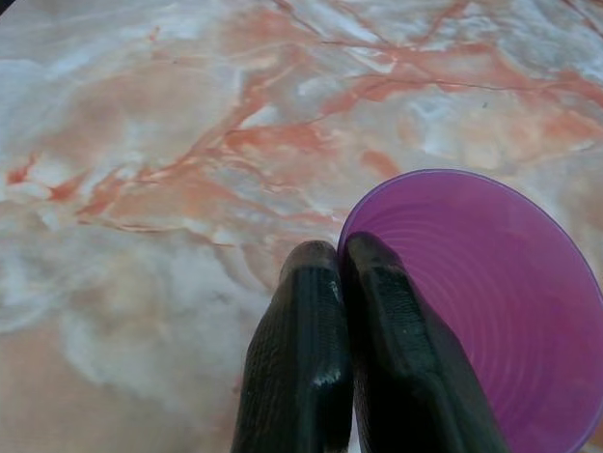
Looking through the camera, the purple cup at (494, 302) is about 128 millimetres away.
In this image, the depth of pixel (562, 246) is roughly 108 millimetres.
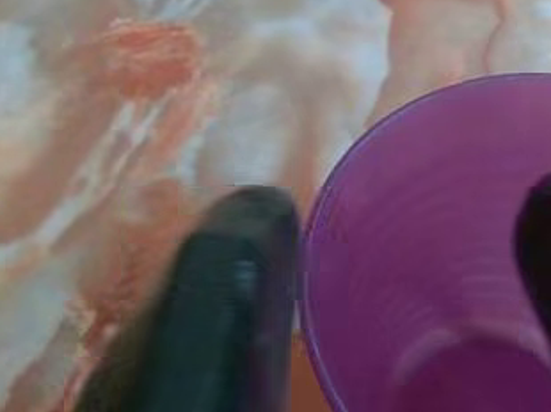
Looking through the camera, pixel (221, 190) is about 202 millimetres away.
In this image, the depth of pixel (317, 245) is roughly 115 millimetres.
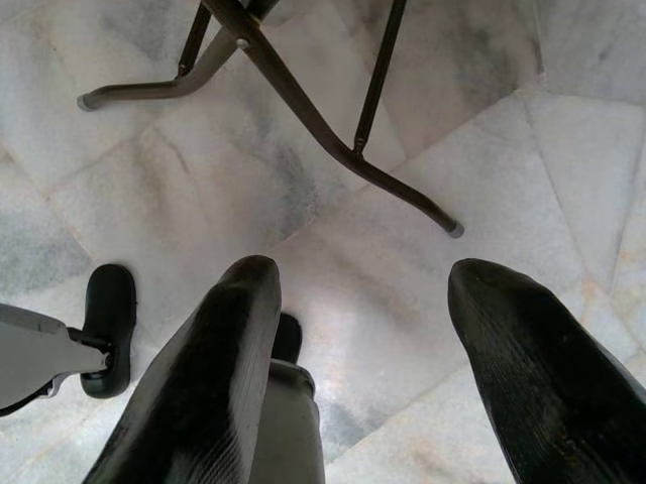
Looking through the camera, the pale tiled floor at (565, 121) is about 693 millimetres away.
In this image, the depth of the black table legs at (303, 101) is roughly 400 millimetres.
